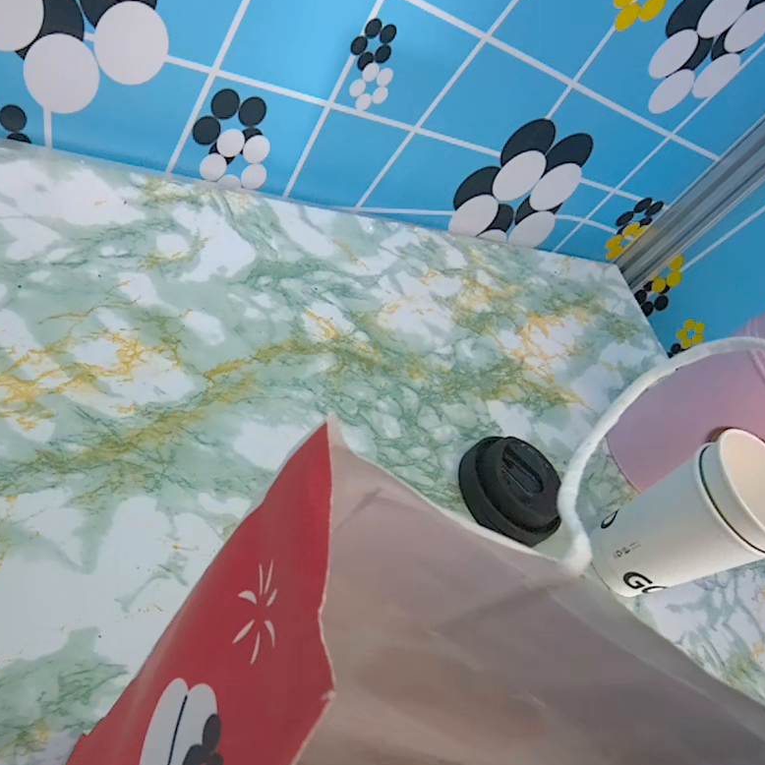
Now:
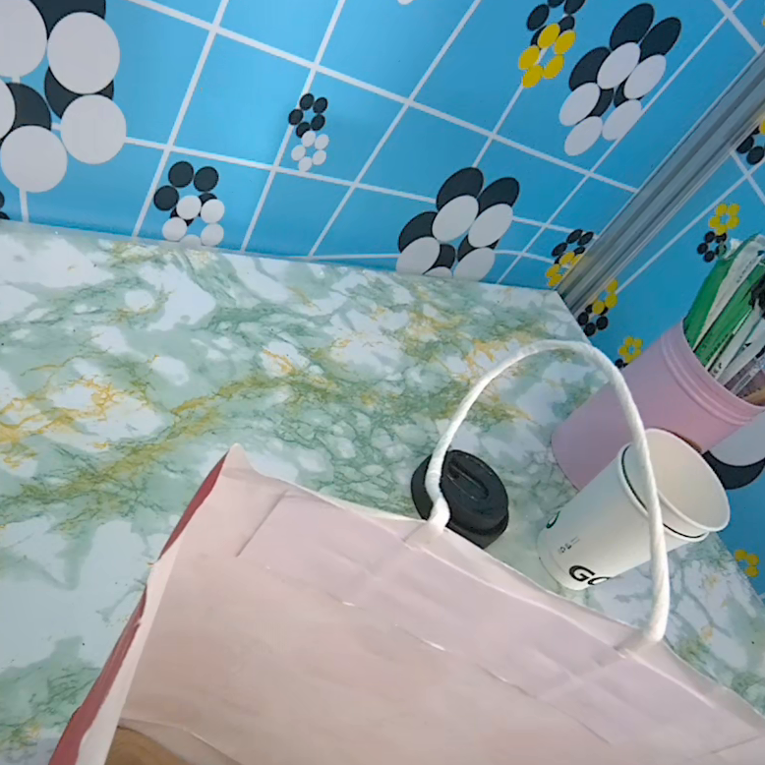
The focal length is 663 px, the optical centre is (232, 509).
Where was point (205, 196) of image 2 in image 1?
[250, 131]
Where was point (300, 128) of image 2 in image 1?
[362, 59]
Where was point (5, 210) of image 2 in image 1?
[27, 132]
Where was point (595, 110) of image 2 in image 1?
[689, 62]
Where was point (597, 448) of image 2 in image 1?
[664, 445]
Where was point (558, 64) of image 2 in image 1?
[657, 4]
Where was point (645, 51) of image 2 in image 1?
out of view
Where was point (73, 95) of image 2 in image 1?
[110, 1]
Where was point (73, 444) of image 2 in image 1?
[95, 406]
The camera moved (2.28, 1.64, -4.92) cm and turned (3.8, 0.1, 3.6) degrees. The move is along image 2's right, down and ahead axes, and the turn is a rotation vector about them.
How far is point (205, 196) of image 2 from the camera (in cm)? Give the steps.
In image 1: (250, 131)
Lens distortion: small, but non-square pixels can throw off triangulation
Depth ≈ 64.6 cm
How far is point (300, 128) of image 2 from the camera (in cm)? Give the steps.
In image 1: (362, 59)
Lens distortion: small, but non-square pixels can throw off triangulation
Depth ≈ 62.0 cm
